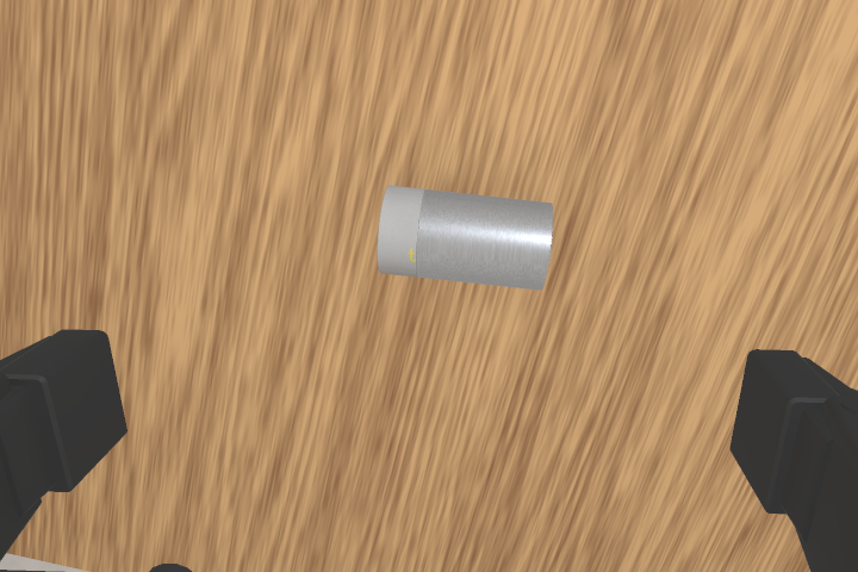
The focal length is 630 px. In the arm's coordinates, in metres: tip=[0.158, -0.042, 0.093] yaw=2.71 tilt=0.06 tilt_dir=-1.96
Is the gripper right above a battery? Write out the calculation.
Battery: at (465, 237)
Going straight down, the gripper lands at: (462, 238)
Gap right in the picture ≈ 0.001 m
Gap up in the picture ≈ 0.000 m
Picture right, in the arm's axes = (cos(yaw), sin(yaw)) = (cos(2.71), sin(2.71)) = (-0.908, 0.418)
Picture up, in the arm's axes = (-sin(yaw), cos(yaw)) = (-0.418, -0.908)
Move = gap right × picture right + gap up × picture up = 0.001 × (-0.908, 0.418) + 0.000 × (-0.418, -0.908) = (-0.001, 0.000) m
Goal = tip + move = (0.158, -0.042) + (-0.001, 0.000) = (0.157, -0.042) m
Distance to move = √((-0.001)² + 0.000²) = 0.001 m
Lined up (within 0.02 m)? 0.001 < 0.02, so yes
